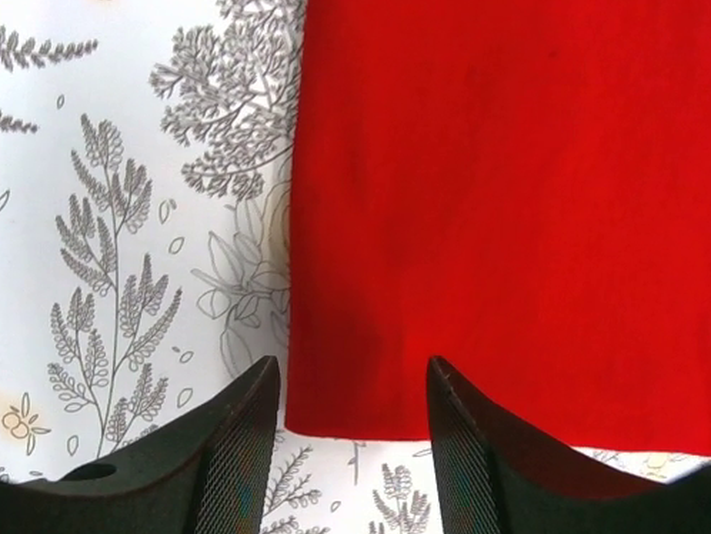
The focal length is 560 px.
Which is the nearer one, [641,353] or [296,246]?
[296,246]

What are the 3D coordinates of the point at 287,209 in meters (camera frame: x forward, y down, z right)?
(0.170, -0.017, -0.020)

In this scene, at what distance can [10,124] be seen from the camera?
0.15 metres

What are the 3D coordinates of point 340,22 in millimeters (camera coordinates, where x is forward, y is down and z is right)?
(159, -68, -4)

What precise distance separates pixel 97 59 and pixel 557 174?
0.453ft

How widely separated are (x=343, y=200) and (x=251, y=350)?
2.16 inches

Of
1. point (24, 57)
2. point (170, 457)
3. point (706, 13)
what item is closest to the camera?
point (170, 457)

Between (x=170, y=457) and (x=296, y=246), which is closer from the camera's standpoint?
(x=170, y=457)

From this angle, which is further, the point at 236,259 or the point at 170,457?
the point at 236,259

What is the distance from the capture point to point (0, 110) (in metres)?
0.15

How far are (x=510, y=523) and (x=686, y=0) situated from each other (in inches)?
7.07

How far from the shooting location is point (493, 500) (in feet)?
0.23

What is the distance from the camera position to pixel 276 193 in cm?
16.9

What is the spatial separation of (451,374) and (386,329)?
0.05 metres

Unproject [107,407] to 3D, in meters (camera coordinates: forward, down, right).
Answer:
(0.170, 0.043, -0.076)

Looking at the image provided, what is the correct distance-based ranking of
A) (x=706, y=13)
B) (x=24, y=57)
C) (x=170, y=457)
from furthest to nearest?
(x=706, y=13)
(x=24, y=57)
(x=170, y=457)

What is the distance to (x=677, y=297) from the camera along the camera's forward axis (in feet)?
0.63

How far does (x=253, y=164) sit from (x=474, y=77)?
0.229 ft

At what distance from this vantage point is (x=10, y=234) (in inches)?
6.21

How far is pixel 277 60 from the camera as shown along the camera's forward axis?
0.16 m

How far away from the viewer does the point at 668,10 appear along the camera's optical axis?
175mm

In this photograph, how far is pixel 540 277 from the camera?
18.1 centimetres
